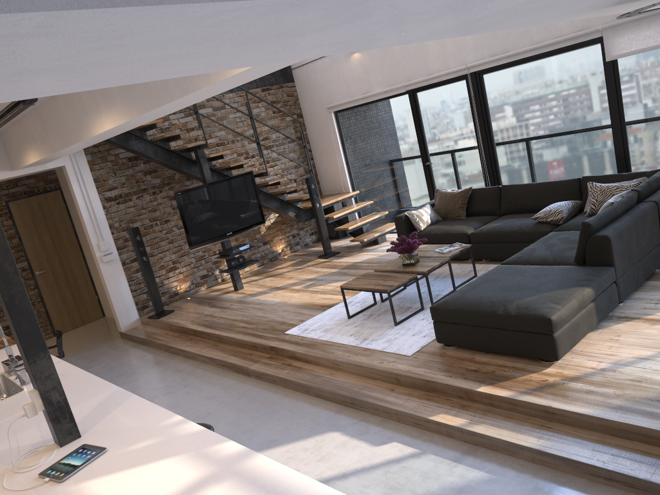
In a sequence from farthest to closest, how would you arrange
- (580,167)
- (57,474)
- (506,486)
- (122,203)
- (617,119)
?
(122,203)
(580,167)
(617,119)
(506,486)
(57,474)

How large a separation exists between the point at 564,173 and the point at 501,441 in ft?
14.3

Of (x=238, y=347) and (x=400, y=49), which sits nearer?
(x=238, y=347)

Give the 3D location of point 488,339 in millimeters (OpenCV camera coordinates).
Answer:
(1131, 596, 4070)

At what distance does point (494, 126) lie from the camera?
7.17m

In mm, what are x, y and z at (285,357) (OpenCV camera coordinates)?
(-415, 936, 5293)

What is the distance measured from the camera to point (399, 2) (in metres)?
1.18

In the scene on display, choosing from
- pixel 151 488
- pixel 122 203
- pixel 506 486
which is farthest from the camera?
pixel 122 203

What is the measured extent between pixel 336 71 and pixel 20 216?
5135mm

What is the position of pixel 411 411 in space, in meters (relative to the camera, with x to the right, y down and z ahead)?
(0.55, 1.04, 3.83)

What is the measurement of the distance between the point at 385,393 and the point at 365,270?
125 inches

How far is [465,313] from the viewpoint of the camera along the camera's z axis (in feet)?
13.6

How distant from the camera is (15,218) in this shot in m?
8.29

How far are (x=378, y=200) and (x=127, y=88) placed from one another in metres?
5.52

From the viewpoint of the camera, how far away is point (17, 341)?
2.62 meters

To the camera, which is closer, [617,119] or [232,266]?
[617,119]

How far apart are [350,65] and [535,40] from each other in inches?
114

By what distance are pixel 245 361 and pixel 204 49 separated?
456 centimetres

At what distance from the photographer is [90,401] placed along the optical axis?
318cm

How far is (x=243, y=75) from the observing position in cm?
318

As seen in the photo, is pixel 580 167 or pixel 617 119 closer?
pixel 617 119

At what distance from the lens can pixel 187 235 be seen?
7153mm

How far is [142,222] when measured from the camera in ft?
25.4
